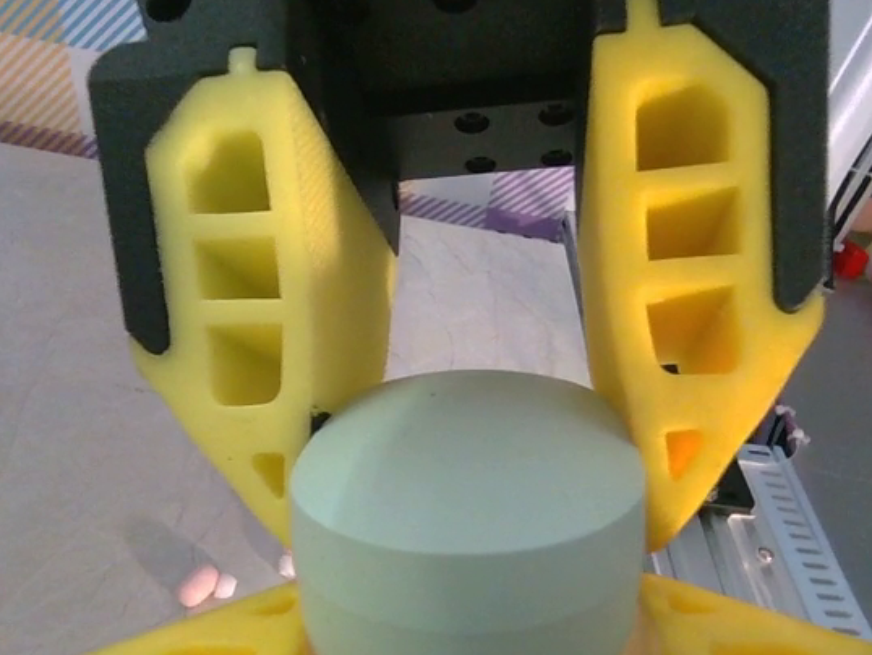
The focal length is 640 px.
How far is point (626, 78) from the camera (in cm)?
7.2
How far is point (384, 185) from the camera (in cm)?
12.1
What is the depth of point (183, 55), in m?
0.08
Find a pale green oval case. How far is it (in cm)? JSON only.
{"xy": [467, 579], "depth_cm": 6.3}
